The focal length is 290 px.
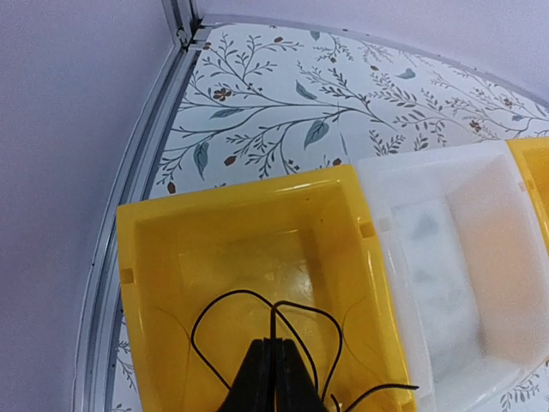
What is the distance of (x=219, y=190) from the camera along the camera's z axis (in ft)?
0.440

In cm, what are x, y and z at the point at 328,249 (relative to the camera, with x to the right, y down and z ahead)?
(3.6, 3.1, 18.5)

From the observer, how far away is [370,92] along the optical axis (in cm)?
25.5

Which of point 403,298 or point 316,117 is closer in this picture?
point 403,298

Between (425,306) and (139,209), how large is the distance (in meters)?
0.202

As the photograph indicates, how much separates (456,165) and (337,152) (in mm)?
102

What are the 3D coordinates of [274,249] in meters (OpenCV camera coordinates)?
(0.002, 0.033, 0.200)

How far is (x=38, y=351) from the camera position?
15.6cm

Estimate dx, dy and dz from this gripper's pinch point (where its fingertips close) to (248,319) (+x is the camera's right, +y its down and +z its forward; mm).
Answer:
(-16, 27, 91)

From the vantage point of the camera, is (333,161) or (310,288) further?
(333,161)

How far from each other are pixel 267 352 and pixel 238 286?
11.3cm

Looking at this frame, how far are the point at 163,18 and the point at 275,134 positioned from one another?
0.696 ft

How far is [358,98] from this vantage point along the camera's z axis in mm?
252

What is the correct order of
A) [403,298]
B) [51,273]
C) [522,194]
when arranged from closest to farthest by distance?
[403,298]
[522,194]
[51,273]

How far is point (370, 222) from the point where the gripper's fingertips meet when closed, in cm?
7.2

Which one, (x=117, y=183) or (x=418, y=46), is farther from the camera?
(x=418, y=46)

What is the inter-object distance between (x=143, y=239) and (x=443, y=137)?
0.263 metres

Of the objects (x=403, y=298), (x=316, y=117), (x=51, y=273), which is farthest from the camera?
(x=316, y=117)

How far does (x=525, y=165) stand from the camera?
145 millimetres

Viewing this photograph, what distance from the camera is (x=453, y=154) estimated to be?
0.146m

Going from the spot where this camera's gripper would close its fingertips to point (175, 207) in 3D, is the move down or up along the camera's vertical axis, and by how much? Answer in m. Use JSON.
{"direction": "up", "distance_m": 0.049}

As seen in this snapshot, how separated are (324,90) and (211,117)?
4.15 inches

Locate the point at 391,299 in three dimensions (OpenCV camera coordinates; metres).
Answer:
(0.054, 0.044, 0.120)

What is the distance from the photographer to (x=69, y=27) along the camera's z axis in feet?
0.490

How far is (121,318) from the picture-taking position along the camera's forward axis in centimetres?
19.1

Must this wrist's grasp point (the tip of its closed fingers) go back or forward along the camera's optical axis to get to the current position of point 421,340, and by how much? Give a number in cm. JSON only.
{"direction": "forward", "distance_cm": 1.9}

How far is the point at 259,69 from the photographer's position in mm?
260
